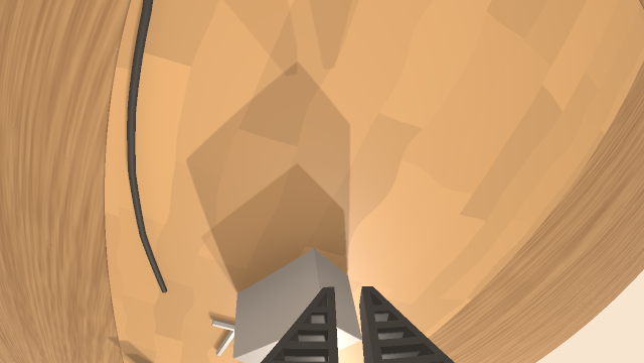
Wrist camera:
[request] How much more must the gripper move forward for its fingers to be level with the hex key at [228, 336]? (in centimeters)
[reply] Around 5.3 cm
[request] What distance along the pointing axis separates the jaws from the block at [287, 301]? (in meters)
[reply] Around 0.031 m
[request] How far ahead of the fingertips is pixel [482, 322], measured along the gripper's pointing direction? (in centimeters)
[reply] Around 8.9 cm
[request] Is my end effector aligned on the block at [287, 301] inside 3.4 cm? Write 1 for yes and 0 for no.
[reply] 0
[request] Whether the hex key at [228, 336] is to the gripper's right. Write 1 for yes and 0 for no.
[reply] 0
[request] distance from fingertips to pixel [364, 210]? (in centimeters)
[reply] Around 6.2 cm
